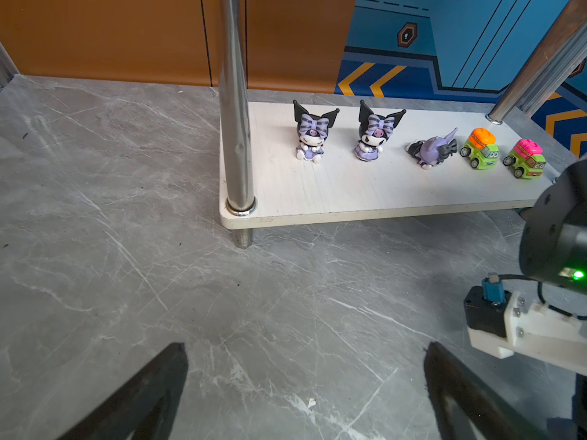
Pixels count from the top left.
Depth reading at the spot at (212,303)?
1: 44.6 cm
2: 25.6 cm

2

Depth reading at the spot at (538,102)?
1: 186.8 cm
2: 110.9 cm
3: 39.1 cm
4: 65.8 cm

4

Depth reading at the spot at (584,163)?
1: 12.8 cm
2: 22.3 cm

1

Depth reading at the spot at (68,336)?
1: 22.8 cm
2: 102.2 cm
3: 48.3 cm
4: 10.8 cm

1

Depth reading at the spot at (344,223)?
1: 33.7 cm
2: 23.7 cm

1

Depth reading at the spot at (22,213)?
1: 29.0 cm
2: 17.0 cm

1

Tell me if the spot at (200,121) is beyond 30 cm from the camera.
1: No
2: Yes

2

